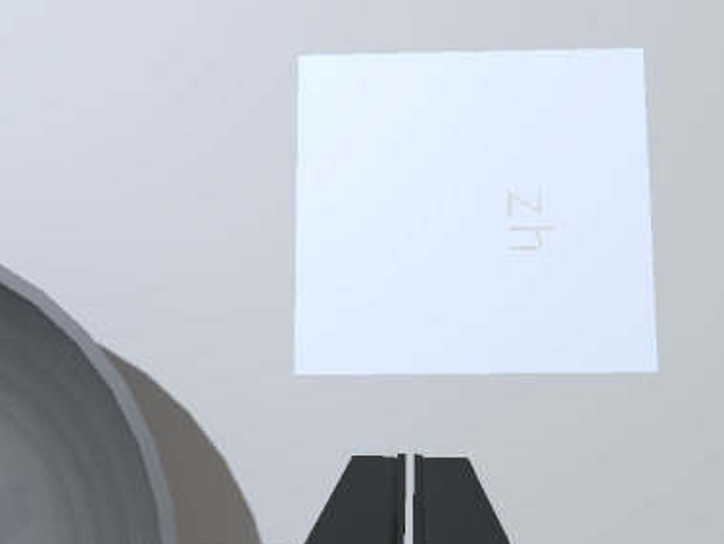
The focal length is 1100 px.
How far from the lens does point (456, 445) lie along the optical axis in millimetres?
249

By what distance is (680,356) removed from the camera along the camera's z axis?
9.71 inches

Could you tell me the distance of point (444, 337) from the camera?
0.827 feet

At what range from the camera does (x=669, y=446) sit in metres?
0.244

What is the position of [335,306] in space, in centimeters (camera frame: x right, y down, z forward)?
(-0.6, 0.8, 25.5)

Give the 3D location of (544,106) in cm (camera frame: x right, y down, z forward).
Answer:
(4.3, -3.9, 25.7)

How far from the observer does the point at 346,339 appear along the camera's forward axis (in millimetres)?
254

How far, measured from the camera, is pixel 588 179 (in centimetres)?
25.4

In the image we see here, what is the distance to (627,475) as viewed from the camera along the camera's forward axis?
0.244 metres

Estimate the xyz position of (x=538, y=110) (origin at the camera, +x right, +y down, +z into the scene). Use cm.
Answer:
(4.2, -3.8, 25.7)

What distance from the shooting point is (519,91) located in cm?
25.8

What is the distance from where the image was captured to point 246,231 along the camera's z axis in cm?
26.0
